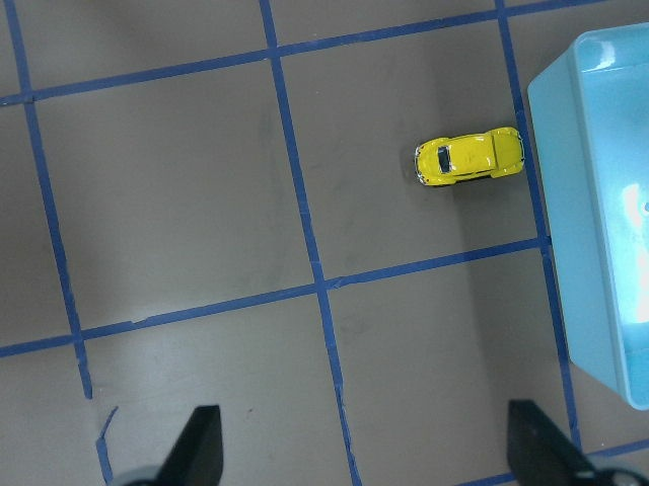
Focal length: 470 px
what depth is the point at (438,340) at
Around 48.7 centimeters.
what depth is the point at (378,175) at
Around 47.8 centimeters.
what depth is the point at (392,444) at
Around 48.8 centimeters.
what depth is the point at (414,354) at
Around 48.6 centimeters.
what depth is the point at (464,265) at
Around 48.6 centimeters.
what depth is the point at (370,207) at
Around 47.8 centimeters.
